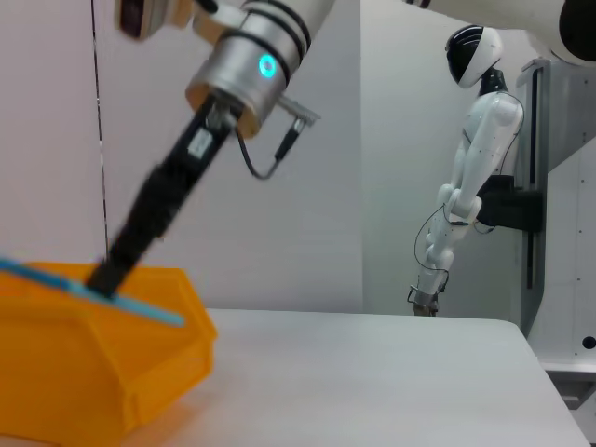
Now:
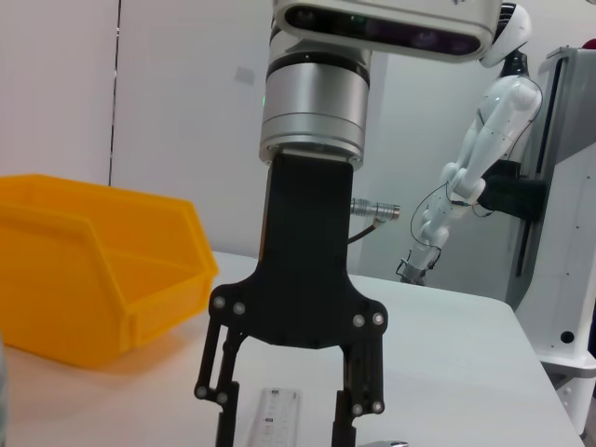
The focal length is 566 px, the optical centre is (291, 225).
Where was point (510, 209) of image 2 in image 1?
[511, 222]
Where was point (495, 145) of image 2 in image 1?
[485, 162]
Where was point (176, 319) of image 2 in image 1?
[180, 390]
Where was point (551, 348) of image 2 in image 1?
[575, 356]
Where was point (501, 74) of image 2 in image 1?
[480, 93]
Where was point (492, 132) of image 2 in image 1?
[480, 150]
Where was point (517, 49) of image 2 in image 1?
[492, 67]
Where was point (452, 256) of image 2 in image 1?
[461, 277]
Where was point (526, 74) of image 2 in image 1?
[505, 90]
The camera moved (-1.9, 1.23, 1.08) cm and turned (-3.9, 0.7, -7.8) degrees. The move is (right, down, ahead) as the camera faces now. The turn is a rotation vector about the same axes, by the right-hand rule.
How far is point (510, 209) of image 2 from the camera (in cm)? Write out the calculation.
Match in image 1: (511, 222)
Lens distortion: small
Corrected for the turn = (511, 222) rotated by (3.9, -0.7, 7.8) degrees = (504, 213)
Shift in x = 504 - 510 = -6 px, too small to triangulate
Depth by eye ≈ 190.1 cm
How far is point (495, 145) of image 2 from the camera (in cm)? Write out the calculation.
Match in image 1: (485, 162)
Lens distortion: small
Corrected for the turn = (485, 162) rotated by (3.9, -0.7, 7.8) degrees = (488, 150)
Shift in x = 488 - 495 = -7 px, too small to triangulate
Depth by eye ≈ 173.7 cm
